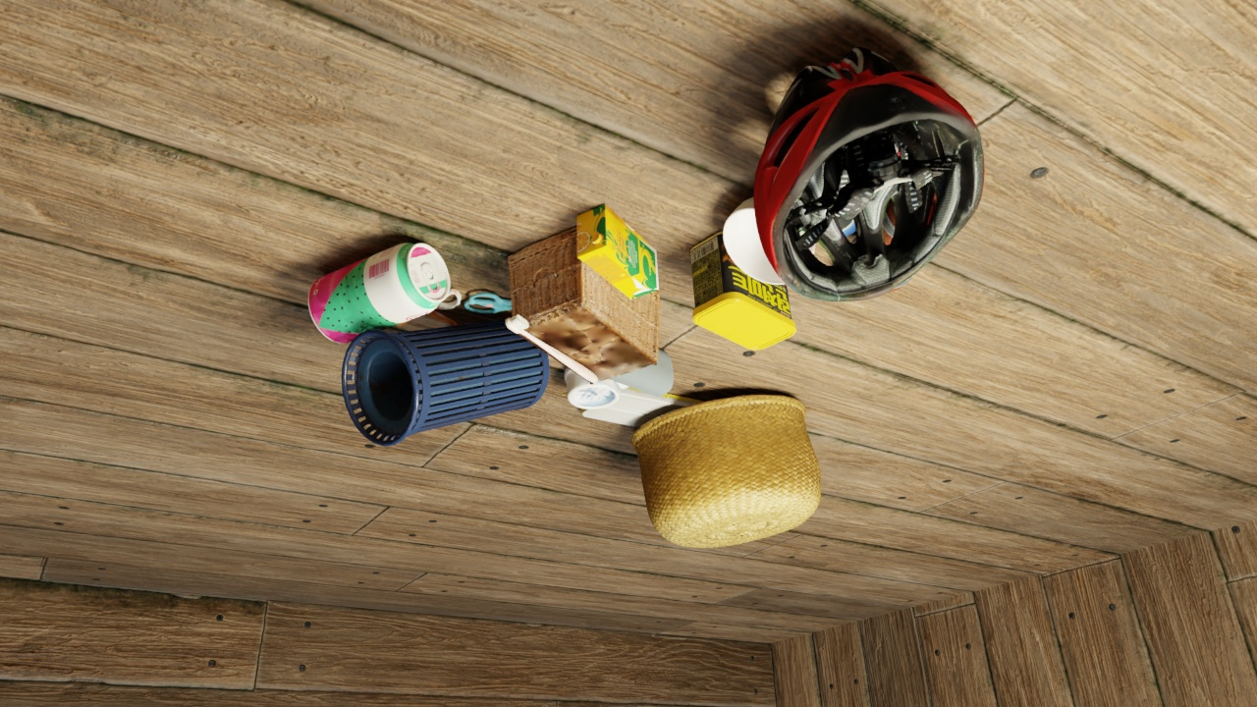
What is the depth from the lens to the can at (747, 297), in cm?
111.3
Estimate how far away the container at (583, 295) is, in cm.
113.1
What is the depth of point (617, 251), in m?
1.044
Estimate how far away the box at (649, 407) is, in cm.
153.0
